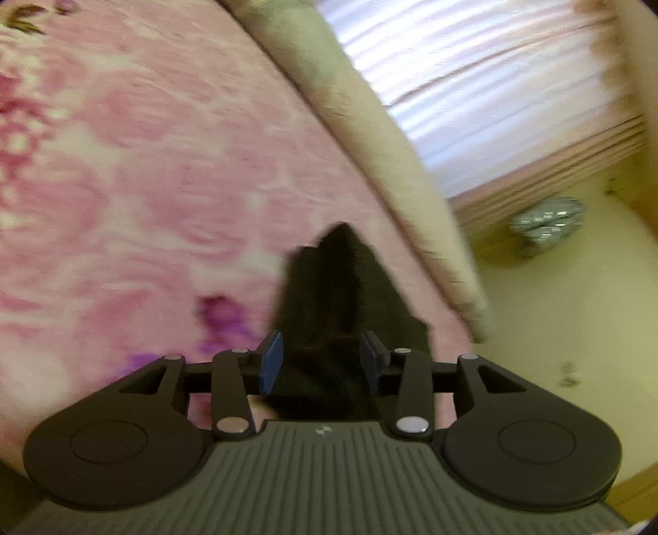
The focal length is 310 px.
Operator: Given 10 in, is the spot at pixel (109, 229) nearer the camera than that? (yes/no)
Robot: yes
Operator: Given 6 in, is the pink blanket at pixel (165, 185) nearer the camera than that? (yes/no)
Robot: no
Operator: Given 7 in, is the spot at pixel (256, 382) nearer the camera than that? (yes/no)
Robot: yes
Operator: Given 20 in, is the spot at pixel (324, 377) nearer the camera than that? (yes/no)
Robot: yes
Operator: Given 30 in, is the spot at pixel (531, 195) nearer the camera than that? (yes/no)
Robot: no
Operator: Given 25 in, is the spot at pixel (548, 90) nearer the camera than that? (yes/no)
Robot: no
